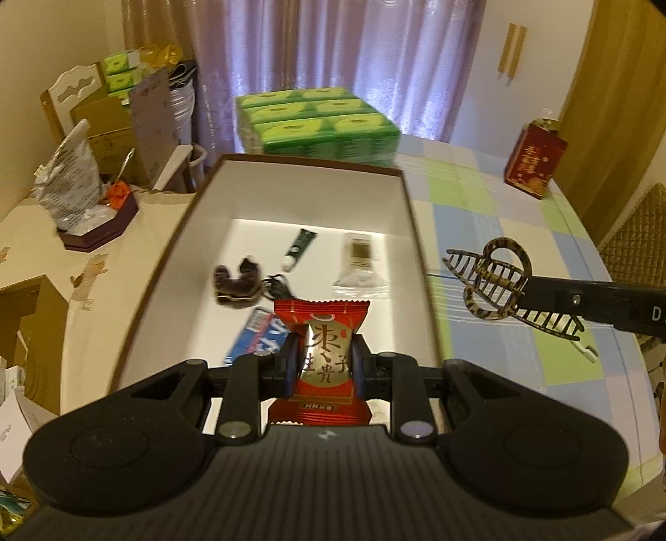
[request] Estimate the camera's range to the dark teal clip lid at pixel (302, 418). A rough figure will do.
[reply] Not in the image
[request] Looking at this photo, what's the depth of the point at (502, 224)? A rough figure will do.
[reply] ~54 centimeters
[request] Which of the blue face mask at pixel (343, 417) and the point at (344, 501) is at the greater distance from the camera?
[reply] Can't see any blue face mask
